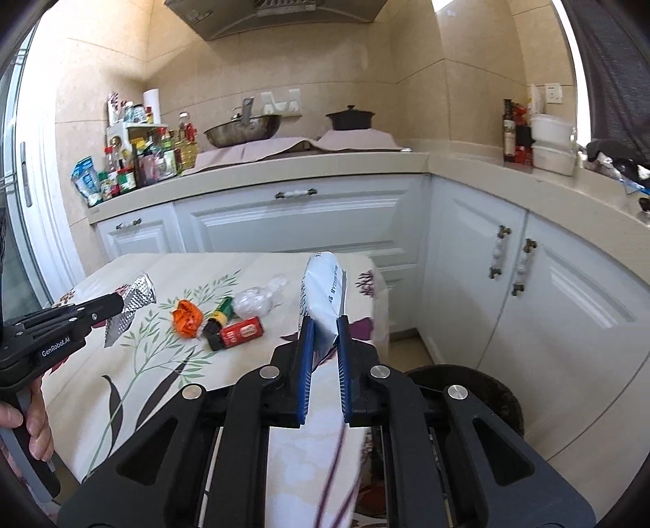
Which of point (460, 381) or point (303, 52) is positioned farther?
point (303, 52)

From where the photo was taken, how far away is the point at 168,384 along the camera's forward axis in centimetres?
21.7

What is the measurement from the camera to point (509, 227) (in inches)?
15.72

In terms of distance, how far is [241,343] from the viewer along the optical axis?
28.1cm

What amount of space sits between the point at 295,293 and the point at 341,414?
8.21 inches

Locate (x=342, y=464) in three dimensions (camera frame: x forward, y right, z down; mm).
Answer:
(147, 13, 157)

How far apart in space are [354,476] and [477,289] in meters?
0.540

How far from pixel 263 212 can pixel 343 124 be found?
0.470 metres

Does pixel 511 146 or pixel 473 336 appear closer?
pixel 473 336

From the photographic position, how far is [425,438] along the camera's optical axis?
0.048 meters

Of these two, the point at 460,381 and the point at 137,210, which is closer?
the point at 460,381

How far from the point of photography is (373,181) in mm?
692

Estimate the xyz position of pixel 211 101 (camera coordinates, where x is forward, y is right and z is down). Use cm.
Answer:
(96.5, -57.3, -79.9)

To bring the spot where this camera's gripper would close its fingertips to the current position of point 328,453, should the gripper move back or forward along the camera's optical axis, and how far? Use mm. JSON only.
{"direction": "forward", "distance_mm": 28}

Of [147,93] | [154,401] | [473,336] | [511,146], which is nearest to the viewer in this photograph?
[154,401]

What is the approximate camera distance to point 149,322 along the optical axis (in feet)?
1.027

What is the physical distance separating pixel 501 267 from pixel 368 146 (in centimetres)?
52.9

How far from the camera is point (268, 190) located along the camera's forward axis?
0.673m

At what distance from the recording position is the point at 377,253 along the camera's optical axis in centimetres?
80.4

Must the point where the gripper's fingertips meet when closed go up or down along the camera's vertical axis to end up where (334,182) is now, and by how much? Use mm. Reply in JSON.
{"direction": "up", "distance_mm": 261}

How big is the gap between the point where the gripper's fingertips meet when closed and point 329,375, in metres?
0.129

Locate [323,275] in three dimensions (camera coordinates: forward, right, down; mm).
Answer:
(138, -1, 8)

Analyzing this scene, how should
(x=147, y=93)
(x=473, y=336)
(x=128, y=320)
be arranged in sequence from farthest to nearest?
1. (x=147, y=93)
2. (x=473, y=336)
3. (x=128, y=320)

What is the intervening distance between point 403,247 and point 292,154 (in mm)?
458

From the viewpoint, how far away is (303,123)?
1071 mm

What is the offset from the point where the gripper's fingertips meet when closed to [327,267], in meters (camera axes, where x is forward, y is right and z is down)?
(0.016, 0.000, -0.033)

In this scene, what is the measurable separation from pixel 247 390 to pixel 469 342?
0.680 m
